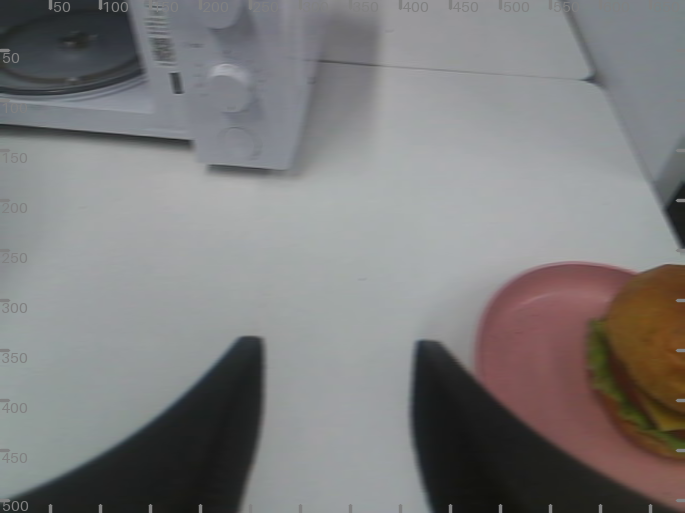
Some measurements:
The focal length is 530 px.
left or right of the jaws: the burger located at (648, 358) Right.
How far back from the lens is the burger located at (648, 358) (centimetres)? 29.9cm.
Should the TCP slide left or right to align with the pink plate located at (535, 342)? Right.
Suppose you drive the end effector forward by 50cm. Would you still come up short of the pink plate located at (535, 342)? Nope.
